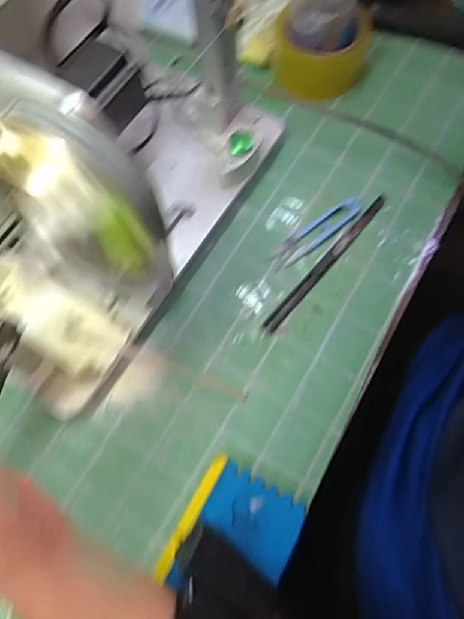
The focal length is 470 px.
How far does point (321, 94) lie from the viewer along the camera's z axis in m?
0.517

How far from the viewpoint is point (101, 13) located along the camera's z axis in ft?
1.379

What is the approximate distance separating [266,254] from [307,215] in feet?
0.189

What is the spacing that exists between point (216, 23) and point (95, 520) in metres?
0.398

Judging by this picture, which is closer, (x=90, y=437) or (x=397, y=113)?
(x=90, y=437)

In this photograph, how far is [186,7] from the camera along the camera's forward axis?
583 millimetres

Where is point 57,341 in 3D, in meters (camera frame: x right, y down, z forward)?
(-0.146, 0.027, 0.396)

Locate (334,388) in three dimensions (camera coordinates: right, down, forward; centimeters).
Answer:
(8.7, 6.7, 40.1)

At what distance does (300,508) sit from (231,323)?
6.42 inches

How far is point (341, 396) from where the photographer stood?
0.399 meters

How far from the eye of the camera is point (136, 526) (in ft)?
1.206

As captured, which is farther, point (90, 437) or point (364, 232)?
point (364, 232)

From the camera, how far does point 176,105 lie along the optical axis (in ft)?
1.616

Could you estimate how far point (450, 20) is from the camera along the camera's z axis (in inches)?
21.61

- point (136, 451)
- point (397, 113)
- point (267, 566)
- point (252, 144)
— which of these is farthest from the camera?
point (397, 113)

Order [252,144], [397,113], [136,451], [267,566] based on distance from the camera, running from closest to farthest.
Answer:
[267,566] < [136,451] < [252,144] < [397,113]

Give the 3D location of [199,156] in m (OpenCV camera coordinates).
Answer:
(-0.032, -0.152, 0.472)

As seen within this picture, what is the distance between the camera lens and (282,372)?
0.407 meters

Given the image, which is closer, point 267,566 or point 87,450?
point 267,566

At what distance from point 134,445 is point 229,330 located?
12.6 centimetres

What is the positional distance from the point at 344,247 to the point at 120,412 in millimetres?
251

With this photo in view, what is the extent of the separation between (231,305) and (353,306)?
0.364 feet

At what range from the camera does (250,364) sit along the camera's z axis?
410 mm
